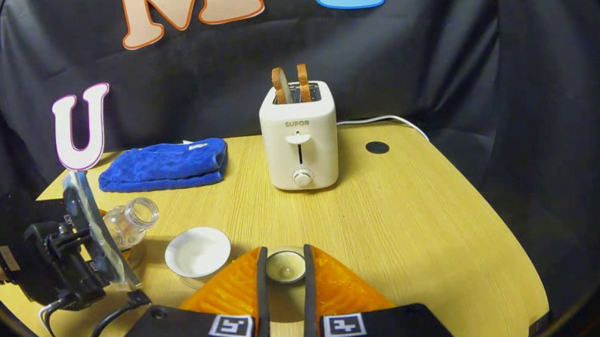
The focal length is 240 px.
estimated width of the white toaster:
116 mm.
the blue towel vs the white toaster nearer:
The white toaster.
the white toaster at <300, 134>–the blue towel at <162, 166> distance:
356 mm.
